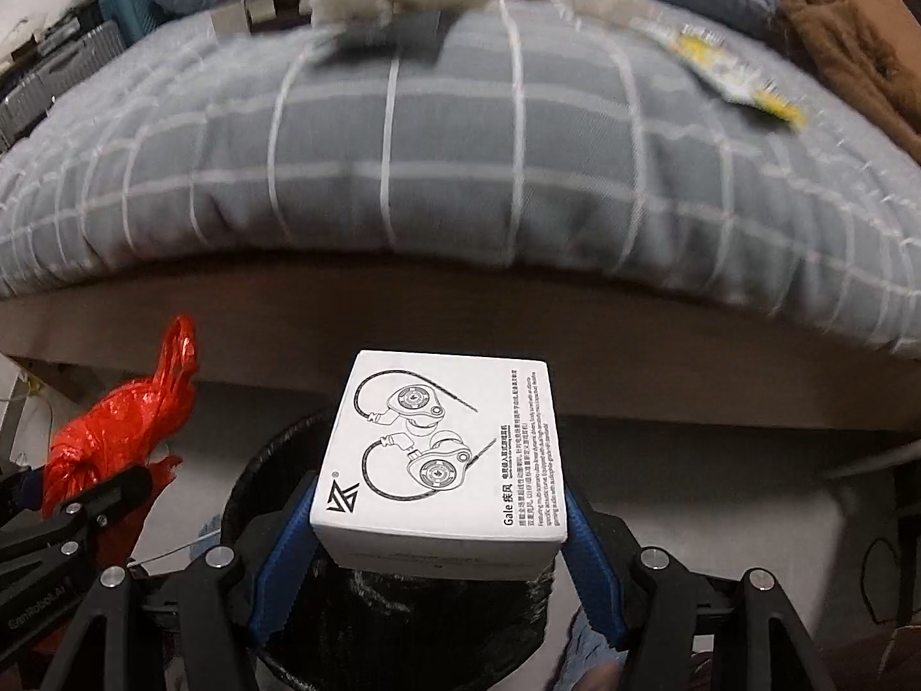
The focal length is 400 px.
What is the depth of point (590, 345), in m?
0.235
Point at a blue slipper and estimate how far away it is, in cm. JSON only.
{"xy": [587, 651], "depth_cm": 39.9}
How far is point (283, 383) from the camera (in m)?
0.347
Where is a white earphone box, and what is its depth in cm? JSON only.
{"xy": [440, 470], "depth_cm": 10.8}
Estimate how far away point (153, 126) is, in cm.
13.7
